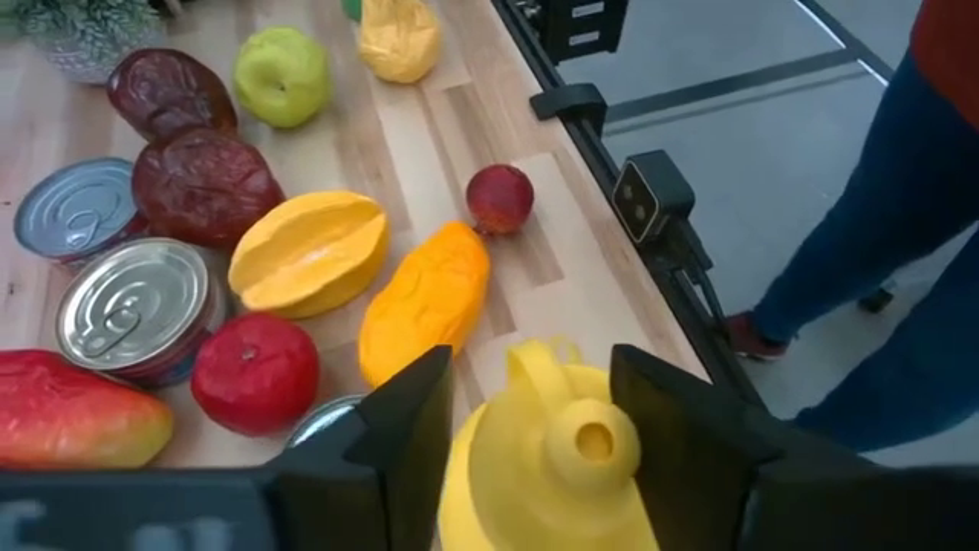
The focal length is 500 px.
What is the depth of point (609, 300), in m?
0.327
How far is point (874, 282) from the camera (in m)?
0.806
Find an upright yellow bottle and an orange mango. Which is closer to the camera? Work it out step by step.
Upright yellow bottle: at (554, 467), depth ≈ 9.4 cm
Orange mango: at (424, 302), depth ≈ 27.9 cm
Depths: 9.4 < 27.9
Closer: upright yellow bottle
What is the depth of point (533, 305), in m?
0.326
